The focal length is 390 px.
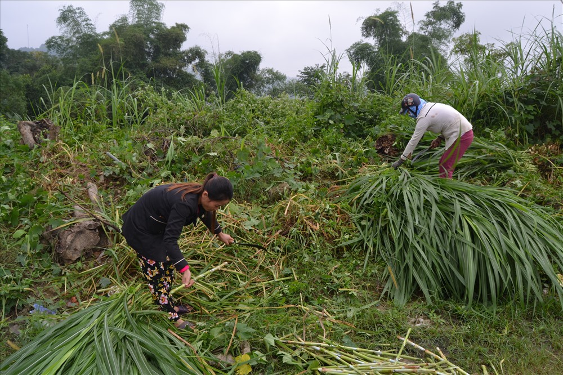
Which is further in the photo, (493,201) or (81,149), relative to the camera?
(81,149)

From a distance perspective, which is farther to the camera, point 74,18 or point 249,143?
point 74,18

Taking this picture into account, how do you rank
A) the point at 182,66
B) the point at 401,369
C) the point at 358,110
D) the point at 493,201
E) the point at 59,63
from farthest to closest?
the point at 59,63
the point at 182,66
the point at 358,110
the point at 493,201
the point at 401,369

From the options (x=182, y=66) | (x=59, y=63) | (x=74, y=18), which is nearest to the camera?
(x=182, y=66)

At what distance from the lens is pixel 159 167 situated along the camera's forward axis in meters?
4.73

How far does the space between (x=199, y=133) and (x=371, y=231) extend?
2823 mm

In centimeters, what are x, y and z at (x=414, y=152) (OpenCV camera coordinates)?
(174, -45, 511)

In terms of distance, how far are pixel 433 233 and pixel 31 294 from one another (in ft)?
11.5

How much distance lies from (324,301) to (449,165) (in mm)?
2496

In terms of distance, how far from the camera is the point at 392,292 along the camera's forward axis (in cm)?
338

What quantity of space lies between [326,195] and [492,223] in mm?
1681

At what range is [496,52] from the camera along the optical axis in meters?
6.12

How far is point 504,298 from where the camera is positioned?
10.7 ft

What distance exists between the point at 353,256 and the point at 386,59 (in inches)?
156

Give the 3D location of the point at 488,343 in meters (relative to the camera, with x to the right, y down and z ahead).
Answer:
(1.52, 1.15, 2.87)

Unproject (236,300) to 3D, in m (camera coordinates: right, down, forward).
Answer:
(-0.37, 0.93, 3.19)

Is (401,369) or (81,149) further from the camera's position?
(81,149)

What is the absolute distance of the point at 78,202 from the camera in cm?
408

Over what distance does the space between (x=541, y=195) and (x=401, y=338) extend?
2838 millimetres

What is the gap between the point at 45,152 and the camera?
4855 millimetres

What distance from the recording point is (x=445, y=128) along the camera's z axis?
14.9 feet

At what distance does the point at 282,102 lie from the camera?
21.5 feet

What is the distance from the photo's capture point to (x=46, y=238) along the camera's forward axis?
3.73m
